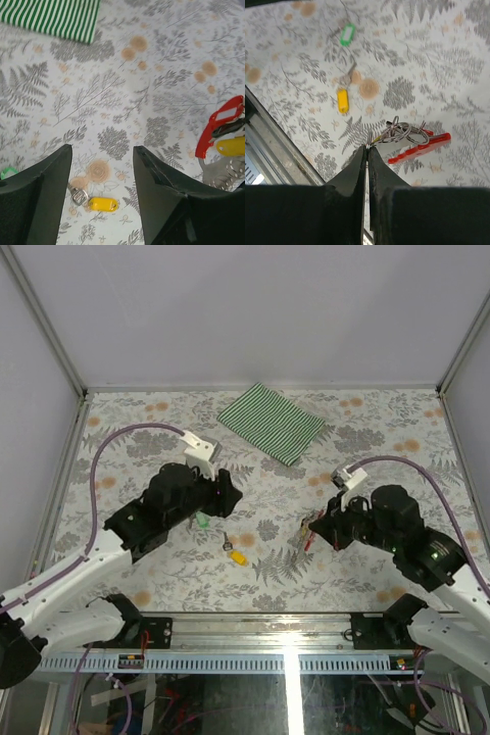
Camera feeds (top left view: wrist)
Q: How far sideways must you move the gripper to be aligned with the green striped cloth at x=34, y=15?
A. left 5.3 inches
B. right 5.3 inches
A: A.
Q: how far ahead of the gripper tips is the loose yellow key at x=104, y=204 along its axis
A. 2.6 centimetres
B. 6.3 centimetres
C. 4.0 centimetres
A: A.
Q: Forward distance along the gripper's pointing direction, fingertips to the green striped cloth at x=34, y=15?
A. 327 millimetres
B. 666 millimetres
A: A.
